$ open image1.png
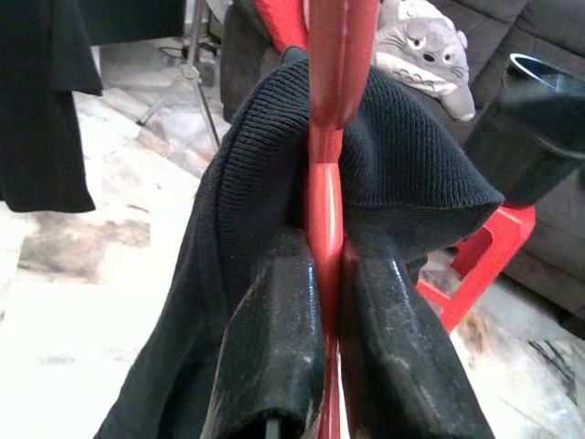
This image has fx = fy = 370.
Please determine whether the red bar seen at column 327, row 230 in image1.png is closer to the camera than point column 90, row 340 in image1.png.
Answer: yes
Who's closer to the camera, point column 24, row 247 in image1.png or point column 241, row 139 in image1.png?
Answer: point column 241, row 139 in image1.png
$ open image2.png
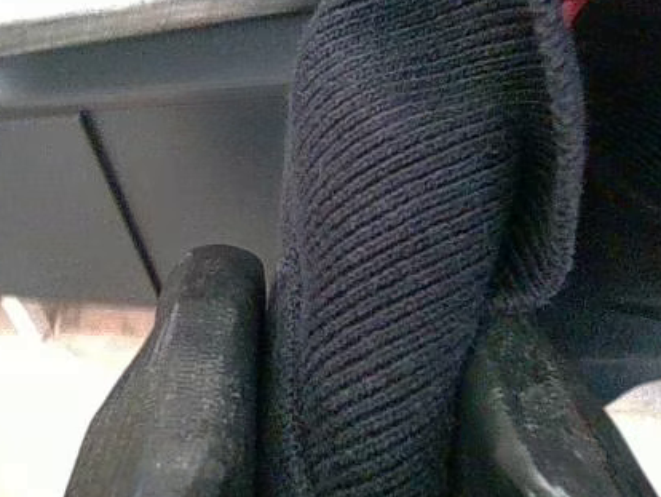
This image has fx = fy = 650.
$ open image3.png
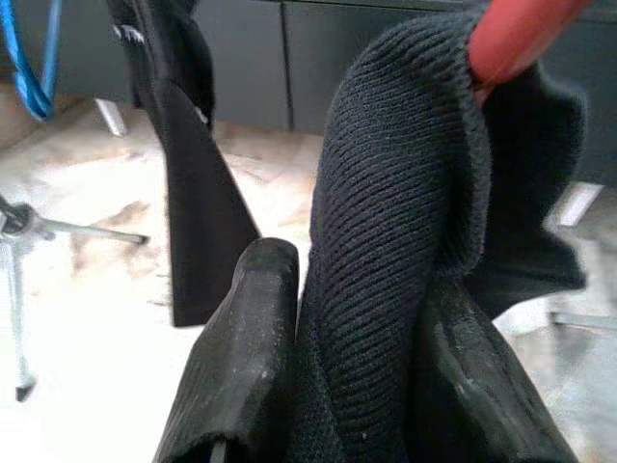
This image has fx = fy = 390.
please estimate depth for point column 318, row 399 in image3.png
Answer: approx. 6.1 centimetres
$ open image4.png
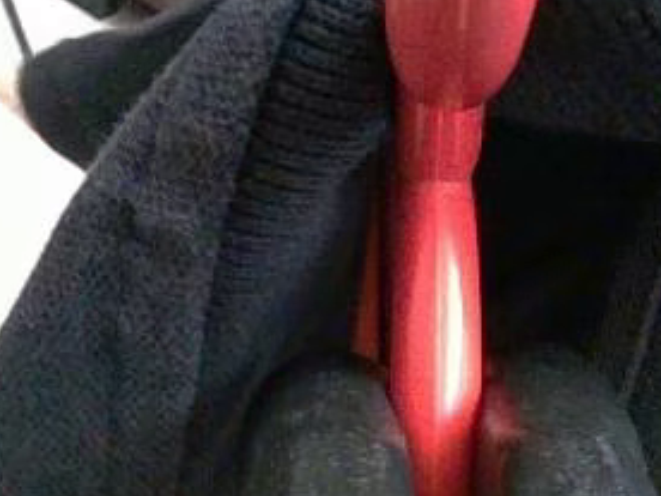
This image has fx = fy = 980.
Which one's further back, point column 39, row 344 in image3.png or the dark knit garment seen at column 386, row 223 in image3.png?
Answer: point column 39, row 344 in image3.png
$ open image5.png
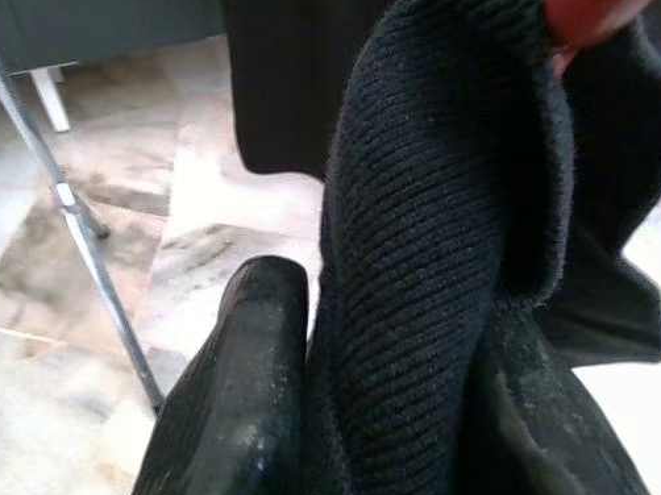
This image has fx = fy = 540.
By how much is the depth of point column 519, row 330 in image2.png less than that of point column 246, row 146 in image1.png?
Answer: 2.0 centimetres
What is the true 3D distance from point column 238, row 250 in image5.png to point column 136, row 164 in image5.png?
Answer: approx. 35.8 centimetres
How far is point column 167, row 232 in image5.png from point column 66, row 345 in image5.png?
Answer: approx. 28.6 centimetres
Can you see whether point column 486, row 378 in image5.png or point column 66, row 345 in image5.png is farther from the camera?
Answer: point column 66, row 345 in image5.png
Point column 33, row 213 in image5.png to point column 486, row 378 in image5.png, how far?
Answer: approx. 121.0 centimetres
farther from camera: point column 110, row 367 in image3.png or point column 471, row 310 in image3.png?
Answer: point column 110, row 367 in image3.png
